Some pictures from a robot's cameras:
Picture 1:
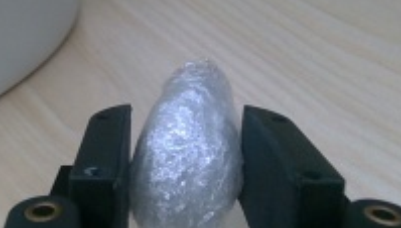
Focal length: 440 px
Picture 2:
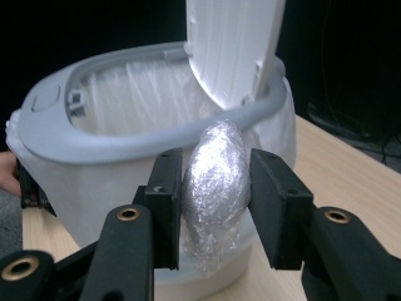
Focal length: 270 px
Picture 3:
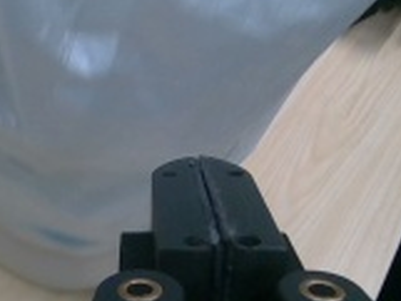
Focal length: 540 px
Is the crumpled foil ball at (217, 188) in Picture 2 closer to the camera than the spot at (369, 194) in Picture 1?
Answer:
Yes
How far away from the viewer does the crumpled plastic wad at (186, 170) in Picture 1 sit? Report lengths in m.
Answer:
0.087 meters
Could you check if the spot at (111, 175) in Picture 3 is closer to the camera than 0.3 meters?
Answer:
Yes
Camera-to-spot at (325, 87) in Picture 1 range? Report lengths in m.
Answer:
0.191 meters
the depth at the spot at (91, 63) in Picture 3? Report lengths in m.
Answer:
0.122 meters
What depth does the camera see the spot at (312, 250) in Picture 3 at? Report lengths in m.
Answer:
0.326 meters
